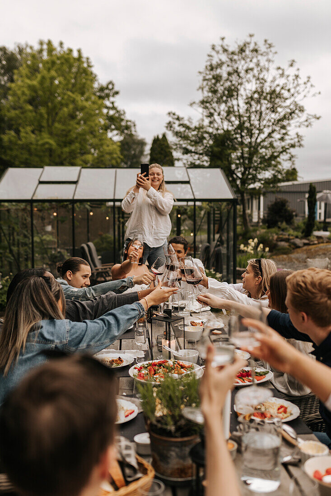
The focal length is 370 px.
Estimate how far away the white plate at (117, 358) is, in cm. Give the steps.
Edge pixels: (94, 357), (134, 359)
Physical size ~ 26.5 cm
Size in the image = sqrt((134 - 94)**2 + (359 - 357)**2) = 40 px
Distance = focal length * physical size / size in the image = 370 * 26.5 / 40 = 245.1 cm
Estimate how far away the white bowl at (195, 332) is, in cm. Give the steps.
Edge pixels: (184, 332), (202, 332)
Physical size ~ 13.4 cm
Size in the image = 202 - 184 = 18 px
Distance = focal length * physical size / size in the image = 370 * 13.4 / 18 = 275.4 cm
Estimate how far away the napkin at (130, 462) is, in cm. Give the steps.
Edge pixels: (120, 436), (133, 481)
Physical size ~ 15.2 cm
Size in the image = sqrt((133 - 120)**2 + (481 - 436)**2) = 47 px
Distance = focal length * physical size / size in the image = 370 * 15.2 / 47 = 119.7 cm
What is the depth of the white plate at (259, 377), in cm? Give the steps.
Edge pixels: (235, 378), (272, 374)
Physical size ~ 20.6 cm
Size in the image = sqrt((272 - 235)**2 + (378 - 374)**2) = 37 px
Distance = focal length * physical size / size in the image = 370 * 20.6 / 37 = 206.0 cm
